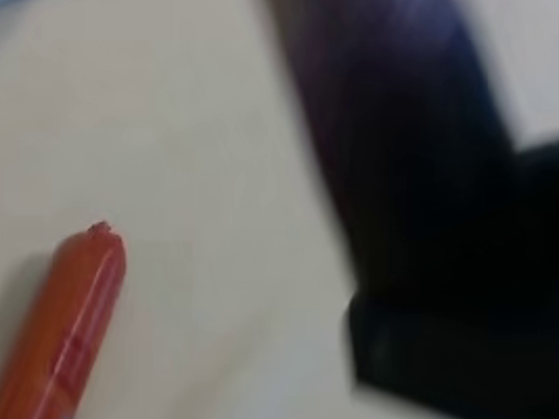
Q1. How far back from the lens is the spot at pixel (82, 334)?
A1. Roughly 0.438 metres.

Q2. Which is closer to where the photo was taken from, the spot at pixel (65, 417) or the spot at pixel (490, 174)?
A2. The spot at pixel (490, 174).

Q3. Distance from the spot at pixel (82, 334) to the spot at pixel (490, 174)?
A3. Roughly 0.270 metres.

